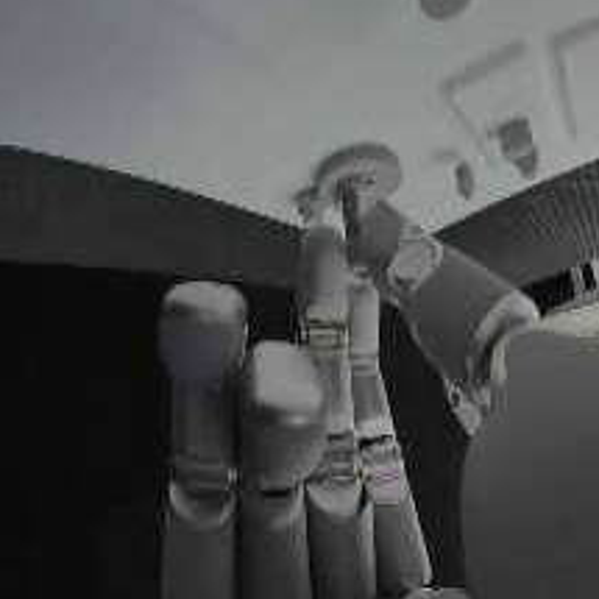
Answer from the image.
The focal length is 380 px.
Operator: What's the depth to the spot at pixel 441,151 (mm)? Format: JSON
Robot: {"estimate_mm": 253}
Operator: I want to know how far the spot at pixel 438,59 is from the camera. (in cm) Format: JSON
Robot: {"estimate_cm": 18.0}
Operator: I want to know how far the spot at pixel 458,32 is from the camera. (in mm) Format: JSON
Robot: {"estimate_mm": 163}
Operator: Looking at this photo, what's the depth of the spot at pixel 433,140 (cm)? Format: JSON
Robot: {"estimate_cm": 24.1}
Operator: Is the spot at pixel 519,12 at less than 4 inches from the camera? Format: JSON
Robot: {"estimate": false}
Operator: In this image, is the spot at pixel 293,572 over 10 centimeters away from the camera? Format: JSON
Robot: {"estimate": false}
